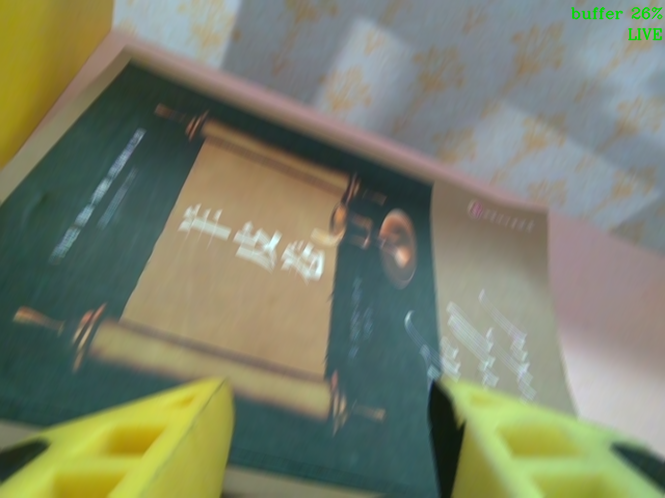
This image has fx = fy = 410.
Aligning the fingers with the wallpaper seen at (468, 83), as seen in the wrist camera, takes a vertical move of 4 centimeters up.
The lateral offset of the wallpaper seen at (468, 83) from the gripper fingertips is 13 centimeters to the right.
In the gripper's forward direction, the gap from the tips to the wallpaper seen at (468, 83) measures 38 centimeters.
